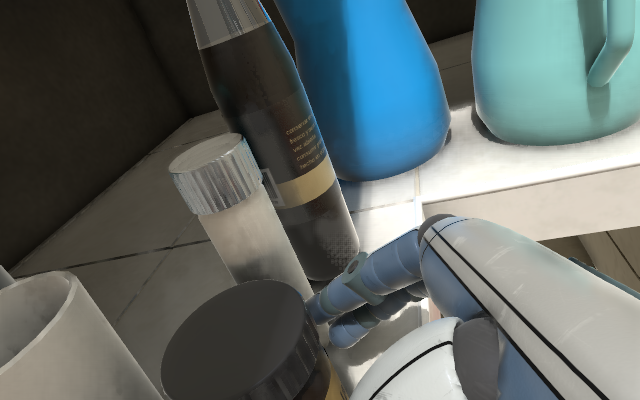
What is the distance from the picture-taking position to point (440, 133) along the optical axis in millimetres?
362

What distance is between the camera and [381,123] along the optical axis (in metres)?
0.338

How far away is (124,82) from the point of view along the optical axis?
2.433 feet

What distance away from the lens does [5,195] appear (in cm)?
50.8

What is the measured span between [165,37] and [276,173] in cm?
72.6

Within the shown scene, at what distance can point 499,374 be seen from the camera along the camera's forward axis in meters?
0.069

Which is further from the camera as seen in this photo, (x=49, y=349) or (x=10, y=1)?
(x=10, y=1)

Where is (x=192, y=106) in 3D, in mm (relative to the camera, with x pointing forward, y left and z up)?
(895, 279, 205)

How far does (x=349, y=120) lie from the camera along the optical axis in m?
0.342

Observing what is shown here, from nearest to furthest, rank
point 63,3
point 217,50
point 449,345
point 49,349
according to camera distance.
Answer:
1. point 449,345
2. point 49,349
3. point 217,50
4. point 63,3

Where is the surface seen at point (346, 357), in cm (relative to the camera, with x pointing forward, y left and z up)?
(21.8, -1.4, -8.4)

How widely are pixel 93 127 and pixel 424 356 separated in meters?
0.708

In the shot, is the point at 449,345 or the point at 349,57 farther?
the point at 349,57

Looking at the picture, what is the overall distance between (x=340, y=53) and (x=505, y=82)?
0.424 ft

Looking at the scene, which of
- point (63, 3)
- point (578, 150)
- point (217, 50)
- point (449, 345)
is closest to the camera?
point (449, 345)

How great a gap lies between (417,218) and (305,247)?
0.301ft

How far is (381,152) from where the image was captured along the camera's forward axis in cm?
34.9

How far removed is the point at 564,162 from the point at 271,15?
62.6cm

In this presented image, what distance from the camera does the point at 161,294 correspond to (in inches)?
13.12

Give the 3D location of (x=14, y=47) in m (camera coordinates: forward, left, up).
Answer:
(0.557, 0.416, 0.207)

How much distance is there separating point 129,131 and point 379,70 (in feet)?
1.835

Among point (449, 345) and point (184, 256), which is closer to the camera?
point (449, 345)

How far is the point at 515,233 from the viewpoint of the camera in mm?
102
